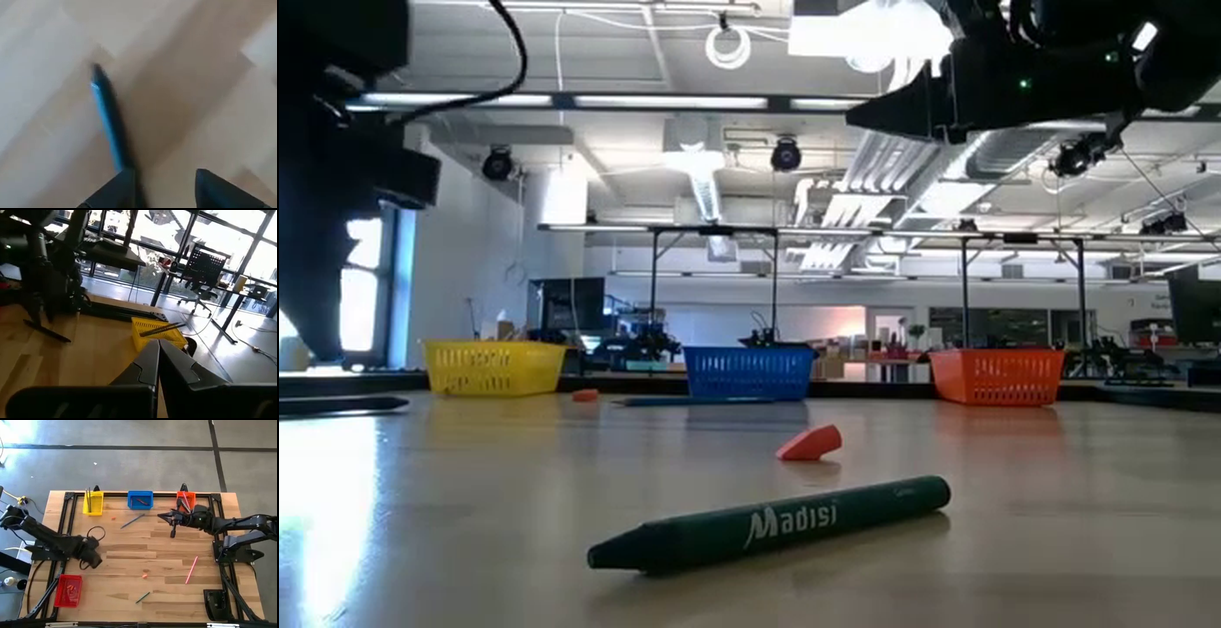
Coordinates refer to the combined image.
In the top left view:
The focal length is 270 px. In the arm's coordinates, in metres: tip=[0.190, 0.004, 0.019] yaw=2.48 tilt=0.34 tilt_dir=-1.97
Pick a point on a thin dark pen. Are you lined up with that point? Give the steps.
Thin dark pen: at (113, 129)
Spot straight below the gripper: (170, 167)
Gap right in the image ≈ -0.032 m
Gap up in the image ≈ 0.022 m
Image right, in the arm's axes = (cos(yaw), sin(yaw)) = (cos(2.48), sin(2.48)) = (-0.789, 0.614)
Image up, in the arm's axes = (-sin(yaw), cos(yaw)) = (-0.614, -0.789)
Move = gap right × image right + gap up × image up = -0.032 × (-0.789, 0.614) + 0.022 × (-0.614, -0.789) = (0.012, -0.037) m
Goal = tip + move = (0.190, 0.004) + (0.012, -0.037) = (0.202, -0.033) m
Distance to move = √(0.012² + (-0.037)²) = 0.039 m
Lined up (within 0.02 m)? 0.039 ≥ 0.02, so no
